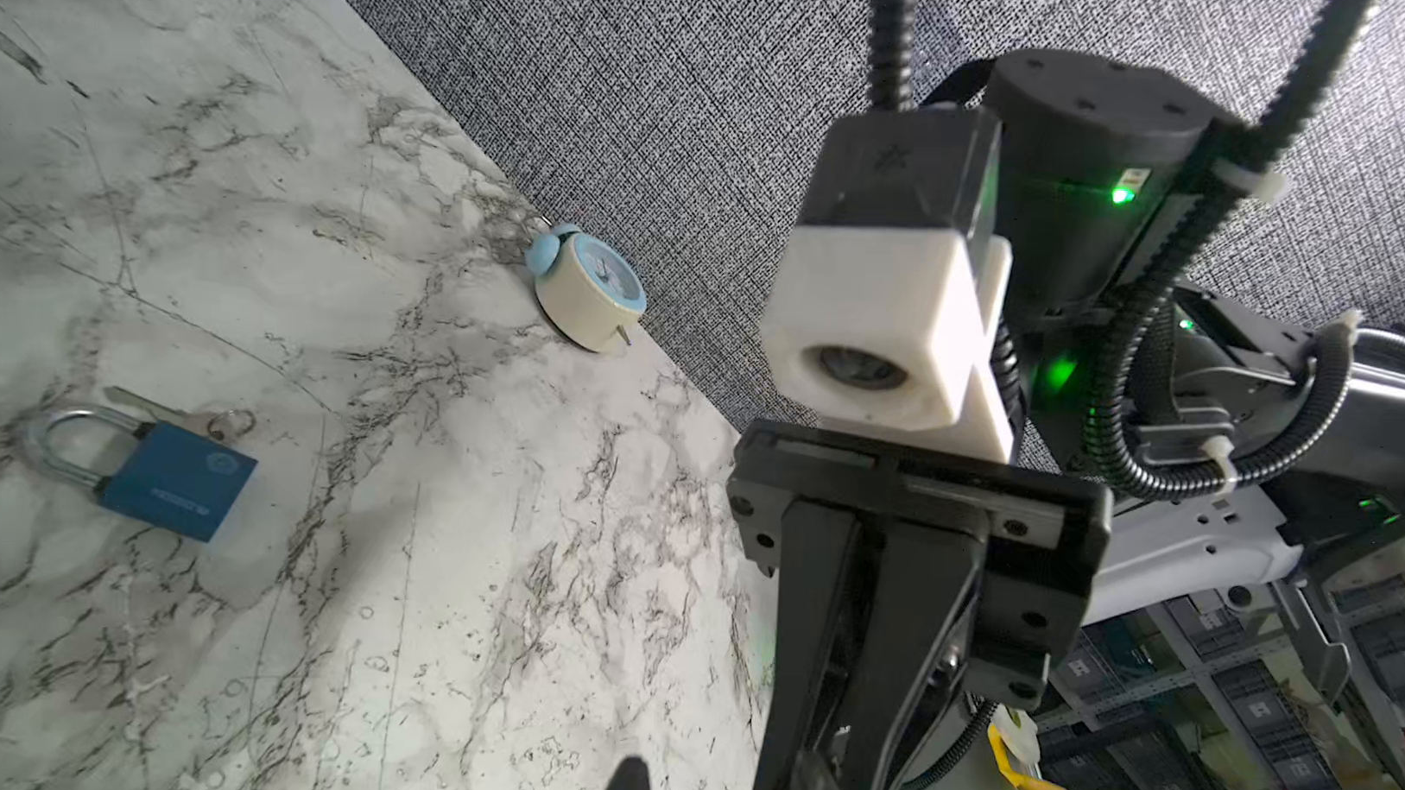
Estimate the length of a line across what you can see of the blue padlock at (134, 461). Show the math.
Real span ≈ 3.7 cm
Endpoints: (117, 512), (149, 422)
Apparent span = √((149 - 117)² + (512 - 422)²) = 96 px
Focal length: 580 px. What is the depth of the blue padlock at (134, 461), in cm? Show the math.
Depth = focal length · real span / apparent span = 580 · 3.7 / 96 = 22.4 cm
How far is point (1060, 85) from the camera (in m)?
0.161
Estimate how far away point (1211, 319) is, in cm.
25.3
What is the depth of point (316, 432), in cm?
28.5
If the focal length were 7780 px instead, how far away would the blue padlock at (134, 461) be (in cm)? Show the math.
Depth = focal length · real span / apparent span = 7780 · 3.7 / 96 = 299.9 cm
